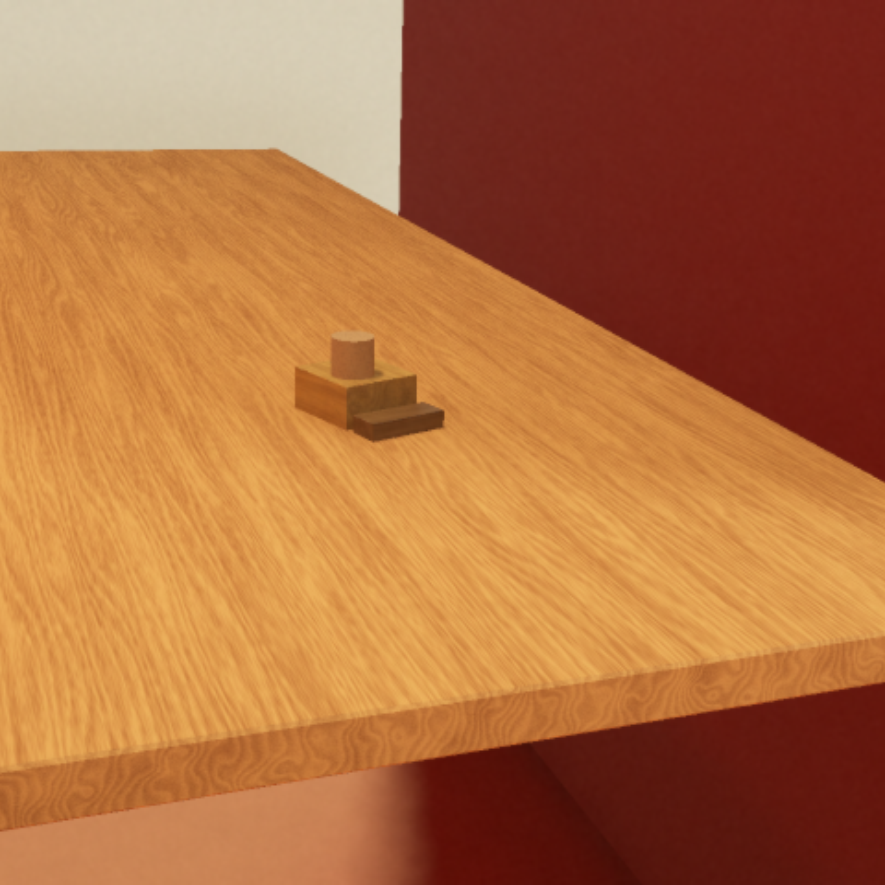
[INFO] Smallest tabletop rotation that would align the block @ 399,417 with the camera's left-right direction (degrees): 38
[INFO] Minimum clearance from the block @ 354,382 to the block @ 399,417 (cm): 0.7
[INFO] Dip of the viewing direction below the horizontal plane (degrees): 18
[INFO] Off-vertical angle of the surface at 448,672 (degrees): 90
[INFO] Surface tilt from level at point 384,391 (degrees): 89
